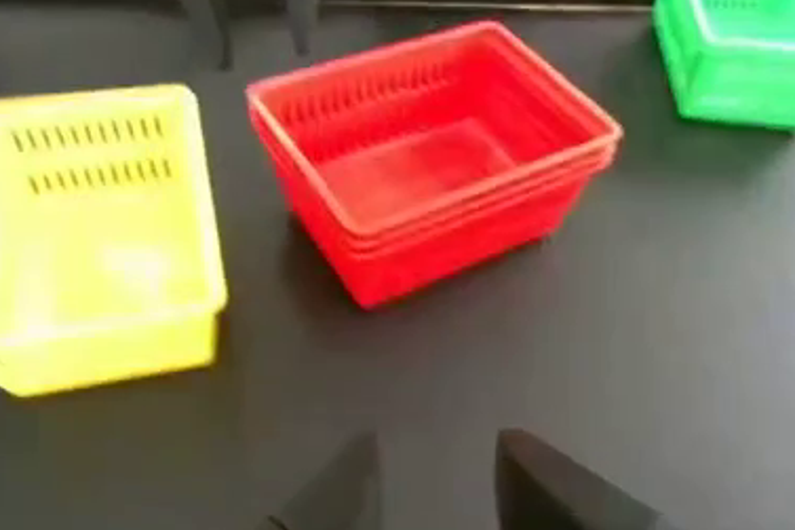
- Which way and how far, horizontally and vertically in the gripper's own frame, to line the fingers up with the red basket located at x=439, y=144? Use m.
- 0.016 m to the right, 0.029 m up.
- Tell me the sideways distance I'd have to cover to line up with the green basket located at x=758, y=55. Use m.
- 0.208 m to the right.
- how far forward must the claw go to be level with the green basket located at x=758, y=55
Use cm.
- Roughly 35.2 cm.
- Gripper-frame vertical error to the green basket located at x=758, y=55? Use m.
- 0.079 m up.
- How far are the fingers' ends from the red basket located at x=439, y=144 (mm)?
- Roughly 330 mm.
